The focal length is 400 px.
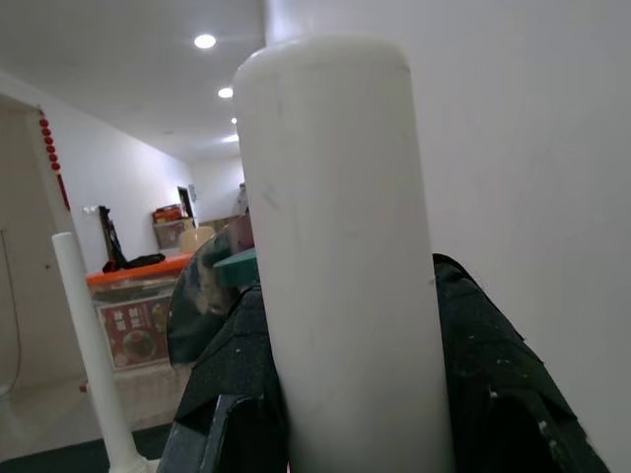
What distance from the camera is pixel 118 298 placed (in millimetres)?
1096

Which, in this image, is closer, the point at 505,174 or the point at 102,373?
the point at 505,174

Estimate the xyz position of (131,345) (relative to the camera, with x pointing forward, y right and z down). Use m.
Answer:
(1.099, -0.512, 0.311)

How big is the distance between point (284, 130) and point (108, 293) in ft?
3.923

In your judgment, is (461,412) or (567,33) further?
(567,33)

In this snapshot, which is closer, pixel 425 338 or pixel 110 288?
pixel 425 338

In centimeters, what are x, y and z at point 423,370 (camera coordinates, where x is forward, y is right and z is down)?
(6.1, 1.7, 2.1)

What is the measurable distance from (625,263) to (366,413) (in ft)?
0.848

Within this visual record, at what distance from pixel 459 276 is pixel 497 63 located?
1.010 feet

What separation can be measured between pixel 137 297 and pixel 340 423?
3.804 feet

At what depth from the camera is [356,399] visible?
6.0 cm

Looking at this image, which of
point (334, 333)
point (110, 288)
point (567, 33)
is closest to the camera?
point (334, 333)

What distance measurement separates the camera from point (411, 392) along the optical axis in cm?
6.1

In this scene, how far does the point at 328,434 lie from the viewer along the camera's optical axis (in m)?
0.061

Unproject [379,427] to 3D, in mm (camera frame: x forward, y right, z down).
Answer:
(60, 10, 29)

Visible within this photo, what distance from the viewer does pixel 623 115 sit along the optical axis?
0.739 feet

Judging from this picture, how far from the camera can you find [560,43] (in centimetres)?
25.7

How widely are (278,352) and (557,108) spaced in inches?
11.34

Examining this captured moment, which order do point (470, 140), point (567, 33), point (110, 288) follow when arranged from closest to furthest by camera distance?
point (567, 33) < point (470, 140) < point (110, 288)

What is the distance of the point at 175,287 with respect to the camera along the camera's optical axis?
1083mm

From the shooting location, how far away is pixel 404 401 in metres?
0.060

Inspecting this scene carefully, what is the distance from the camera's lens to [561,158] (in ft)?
0.900
